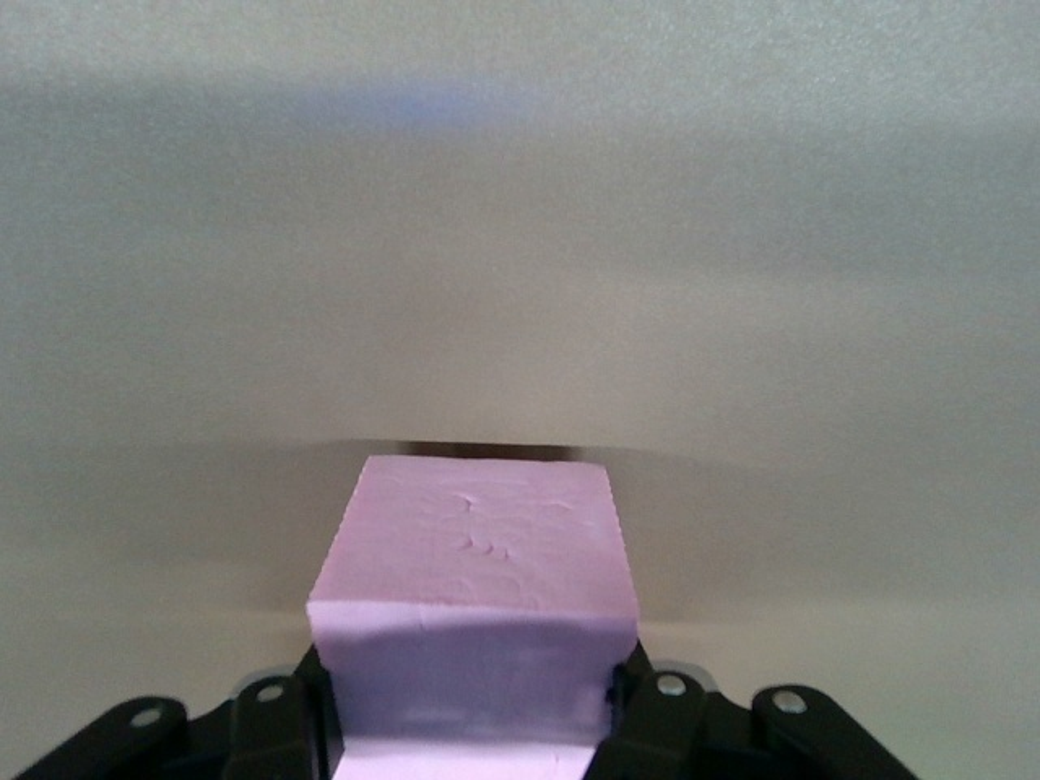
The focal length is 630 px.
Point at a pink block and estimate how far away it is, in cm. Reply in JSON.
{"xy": [475, 613], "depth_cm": 11.4}
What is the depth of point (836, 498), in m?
0.189
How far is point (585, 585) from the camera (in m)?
0.122
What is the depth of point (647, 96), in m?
0.139
